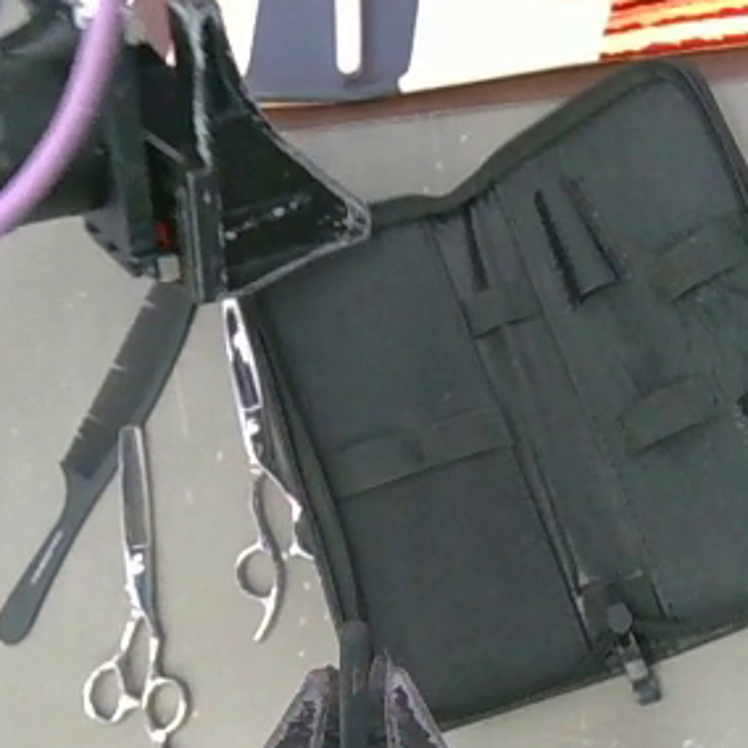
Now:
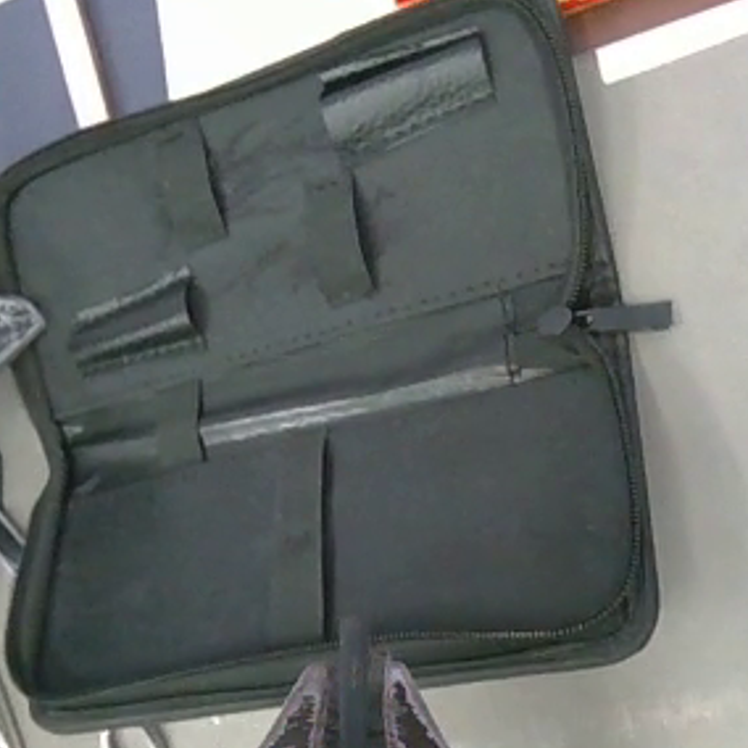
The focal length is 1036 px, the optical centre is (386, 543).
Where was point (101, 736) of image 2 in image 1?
[221, 521]
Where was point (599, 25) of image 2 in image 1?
out of view
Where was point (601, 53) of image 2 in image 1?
out of view
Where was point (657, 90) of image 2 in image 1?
out of view
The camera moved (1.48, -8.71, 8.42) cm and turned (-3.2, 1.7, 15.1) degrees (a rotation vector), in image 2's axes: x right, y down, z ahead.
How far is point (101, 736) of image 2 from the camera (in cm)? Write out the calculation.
Match in image 1: (221, 521)
Lens distortion: small
With the camera's turn undone = (221, 521) rotated by (3.2, -1.7, -15.1) degrees = (182, 512)
Disparity in y = 512 - 736 = -224 px
Pixels from centre = 512 - 543 = -31 px
Depth = (focal length × move down - pixels from centre × move ahead) / disparity = (1036 × (-8.71) - (-31) × 8.42) / (-224) = (-9023.56 - (-261.02)) / (-224) = -8762.54 / (-224) = 39.1 cm
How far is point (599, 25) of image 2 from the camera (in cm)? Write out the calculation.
Match in image 1: out of view, so can't triangulate
Depth by eye ≈ 31.5 cm
